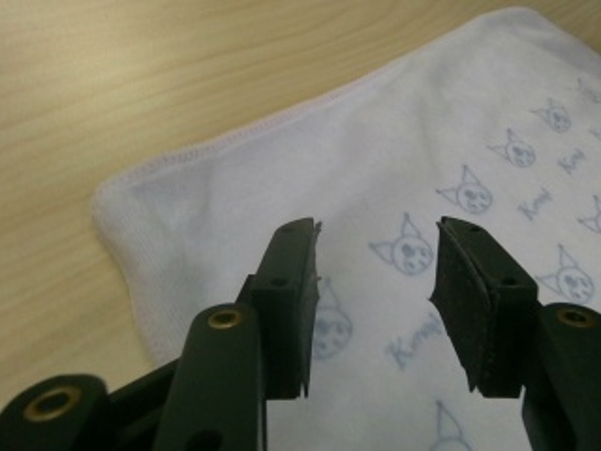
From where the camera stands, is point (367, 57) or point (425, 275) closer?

Of the two, point (367, 57) and point (425, 275), the one nearest the camera is point (425, 275).

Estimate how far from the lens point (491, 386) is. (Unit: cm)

The scene depth at point (491, 386) is 7.5 centimetres.

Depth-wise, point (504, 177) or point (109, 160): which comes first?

Of point (109, 160) and point (504, 177), the one nearer the lens is point (109, 160).

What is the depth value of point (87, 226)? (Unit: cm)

The camera sees point (87, 226) at a depth of 16.2 centimetres.

